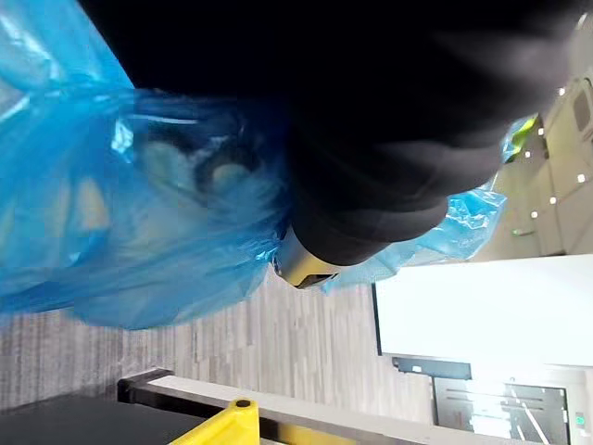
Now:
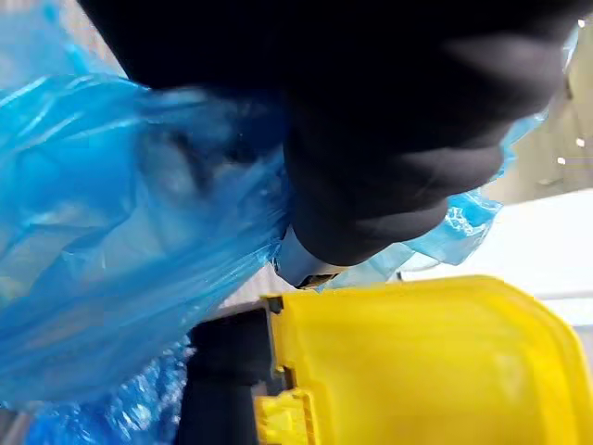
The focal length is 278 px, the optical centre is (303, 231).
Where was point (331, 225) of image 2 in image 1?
on the gripper
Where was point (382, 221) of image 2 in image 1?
on the gripper
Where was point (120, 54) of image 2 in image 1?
on the gripper
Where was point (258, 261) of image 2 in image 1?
moved
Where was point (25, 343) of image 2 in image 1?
out of view
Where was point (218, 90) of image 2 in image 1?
moved
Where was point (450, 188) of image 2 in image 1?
on the gripper
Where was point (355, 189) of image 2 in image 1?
on the gripper
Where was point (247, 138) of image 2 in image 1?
moved
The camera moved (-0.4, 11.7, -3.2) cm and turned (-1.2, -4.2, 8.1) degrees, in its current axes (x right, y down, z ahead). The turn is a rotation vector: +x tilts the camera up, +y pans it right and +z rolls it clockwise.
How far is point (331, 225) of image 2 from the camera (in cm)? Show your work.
Same point in image 1: it moves with the camera, so can't triangulate
Depth by eye: about 8.3 cm
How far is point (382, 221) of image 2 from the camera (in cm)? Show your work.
Same point in image 1: it moves with the camera, so can't triangulate
Depth by eye: about 7.8 cm
